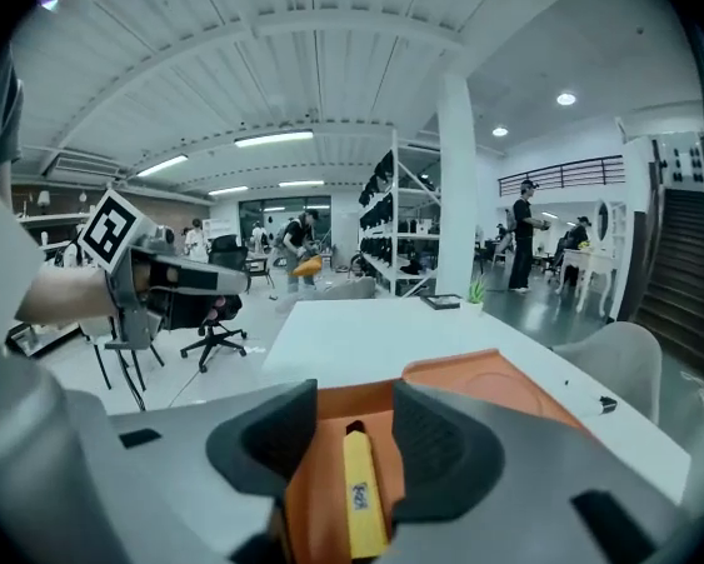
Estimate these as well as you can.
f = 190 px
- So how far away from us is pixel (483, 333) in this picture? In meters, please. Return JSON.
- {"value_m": 0.407}
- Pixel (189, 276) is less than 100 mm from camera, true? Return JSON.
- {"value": false}
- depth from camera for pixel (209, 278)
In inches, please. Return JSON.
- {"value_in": 6.8}
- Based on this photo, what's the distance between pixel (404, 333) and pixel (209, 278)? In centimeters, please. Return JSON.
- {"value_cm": 40.5}
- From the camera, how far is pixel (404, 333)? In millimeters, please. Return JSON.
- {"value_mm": 438}
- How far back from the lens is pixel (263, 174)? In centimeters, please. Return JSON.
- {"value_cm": 471.2}
